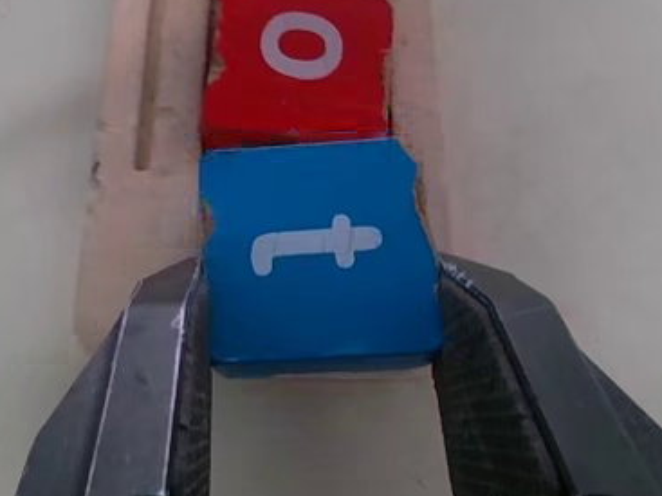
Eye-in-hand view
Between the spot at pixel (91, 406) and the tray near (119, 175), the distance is 57 millimetres.
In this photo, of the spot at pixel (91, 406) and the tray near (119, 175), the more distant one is the tray near (119, 175).
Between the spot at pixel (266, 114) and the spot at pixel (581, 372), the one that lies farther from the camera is the spot at pixel (266, 114).
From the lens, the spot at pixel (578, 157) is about 132 millimetres away.
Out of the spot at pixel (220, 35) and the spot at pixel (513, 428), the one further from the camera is the spot at pixel (220, 35).
